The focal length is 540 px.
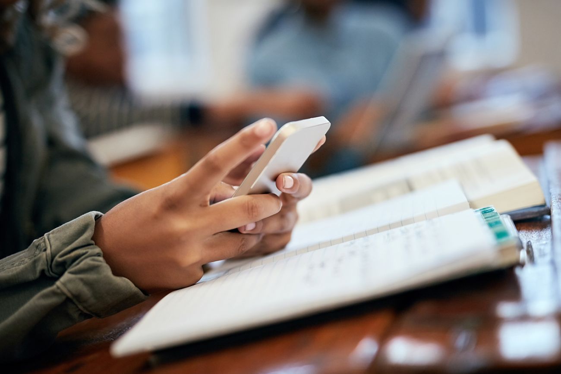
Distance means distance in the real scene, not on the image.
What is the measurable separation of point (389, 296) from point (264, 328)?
0.24ft

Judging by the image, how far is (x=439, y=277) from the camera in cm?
28

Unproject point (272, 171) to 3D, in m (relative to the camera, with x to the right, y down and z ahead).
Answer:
(-0.01, -0.01, 0.37)

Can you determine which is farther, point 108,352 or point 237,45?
point 237,45

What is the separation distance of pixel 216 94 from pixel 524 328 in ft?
10.0

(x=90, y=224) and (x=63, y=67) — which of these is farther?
(x=63, y=67)

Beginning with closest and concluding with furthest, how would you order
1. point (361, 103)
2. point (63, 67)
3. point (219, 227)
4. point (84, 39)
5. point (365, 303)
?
point (365, 303), point (219, 227), point (63, 67), point (84, 39), point (361, 103)

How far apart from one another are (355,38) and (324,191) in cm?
157

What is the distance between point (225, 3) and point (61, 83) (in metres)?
2.55

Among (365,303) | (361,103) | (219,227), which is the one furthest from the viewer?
(361,103)

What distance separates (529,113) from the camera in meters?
1.08

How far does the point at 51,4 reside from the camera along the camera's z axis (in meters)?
0.71

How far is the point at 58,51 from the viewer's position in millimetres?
742

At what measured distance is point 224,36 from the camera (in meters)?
3.18

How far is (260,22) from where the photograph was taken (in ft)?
9.47

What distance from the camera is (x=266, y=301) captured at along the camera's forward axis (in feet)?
0.97

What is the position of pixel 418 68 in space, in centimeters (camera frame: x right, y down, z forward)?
(32, -27, 124)

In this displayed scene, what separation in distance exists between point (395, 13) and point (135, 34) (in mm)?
1562

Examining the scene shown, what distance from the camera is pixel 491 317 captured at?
0.26 m

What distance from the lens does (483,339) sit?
0.24 m

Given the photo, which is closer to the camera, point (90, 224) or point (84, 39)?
point (90, 224)

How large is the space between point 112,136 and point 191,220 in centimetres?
101

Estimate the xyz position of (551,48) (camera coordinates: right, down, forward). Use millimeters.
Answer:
(1465, -749, 2936)
